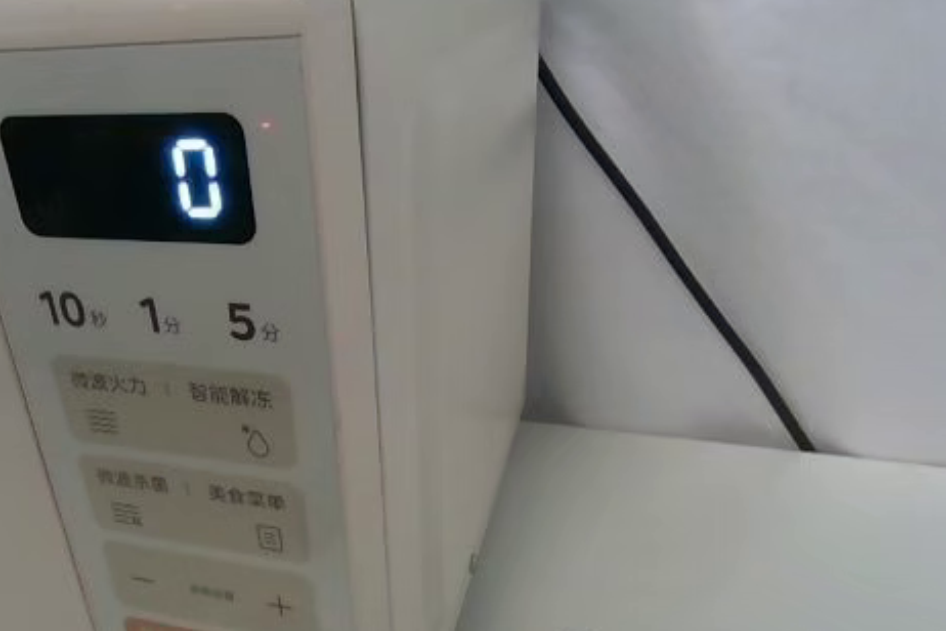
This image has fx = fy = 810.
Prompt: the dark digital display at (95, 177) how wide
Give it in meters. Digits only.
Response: 0.024

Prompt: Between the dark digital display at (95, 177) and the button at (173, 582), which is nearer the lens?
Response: dark digital display

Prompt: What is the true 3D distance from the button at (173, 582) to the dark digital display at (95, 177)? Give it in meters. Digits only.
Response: 0.104

